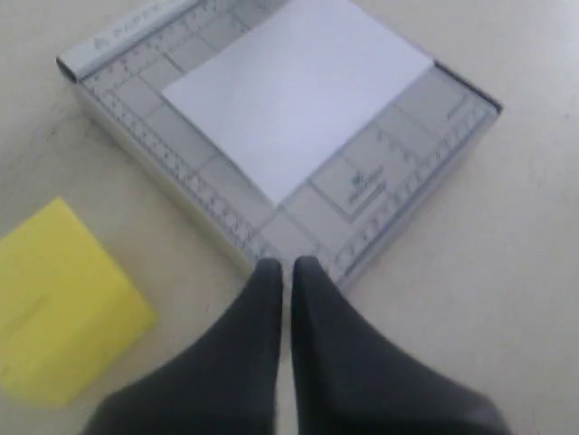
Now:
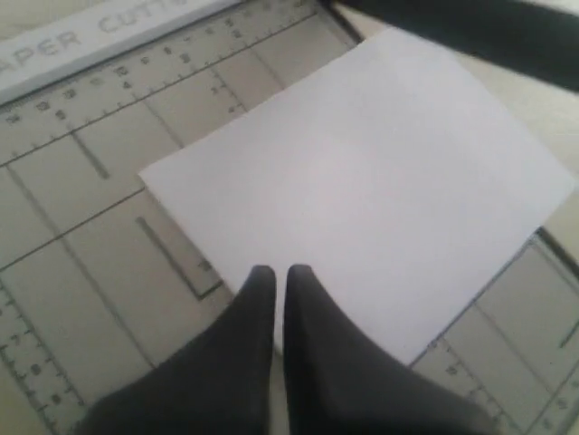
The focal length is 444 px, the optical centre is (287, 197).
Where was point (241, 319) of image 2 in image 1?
on the gripper
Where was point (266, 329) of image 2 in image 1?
on the gripper
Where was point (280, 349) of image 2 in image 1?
on the gripper
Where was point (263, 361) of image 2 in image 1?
on the gripper
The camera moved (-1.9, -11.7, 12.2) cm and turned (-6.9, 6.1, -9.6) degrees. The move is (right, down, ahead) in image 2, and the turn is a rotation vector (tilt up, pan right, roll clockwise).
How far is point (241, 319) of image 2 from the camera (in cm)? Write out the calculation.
Same point in image 1: it moves with the camera, so can't triangulate
Estimated depth ≈ 8.6 cm
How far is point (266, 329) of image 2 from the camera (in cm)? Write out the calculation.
Same point in image 1: it moves with the camera, so can't triangulate
Estimated depth ≈ 8.3 cm
